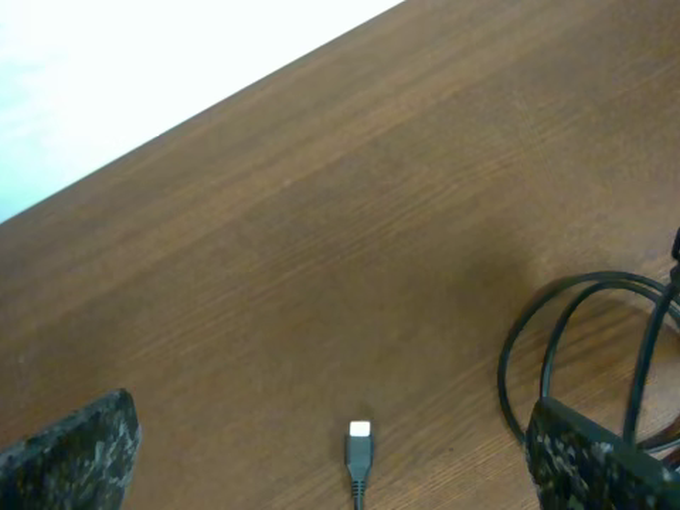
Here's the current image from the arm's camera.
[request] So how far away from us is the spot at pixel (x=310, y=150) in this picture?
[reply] 47.3 cm.
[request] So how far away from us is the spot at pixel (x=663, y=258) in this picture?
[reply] 36.5 cm.
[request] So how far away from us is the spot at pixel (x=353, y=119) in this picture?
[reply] 47.9 cm.
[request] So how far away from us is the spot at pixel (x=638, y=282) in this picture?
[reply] 36.1 cm.
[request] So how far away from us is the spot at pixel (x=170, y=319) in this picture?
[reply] 42.7 cm.
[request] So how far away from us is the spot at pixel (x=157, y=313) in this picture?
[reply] 43.2 cm.
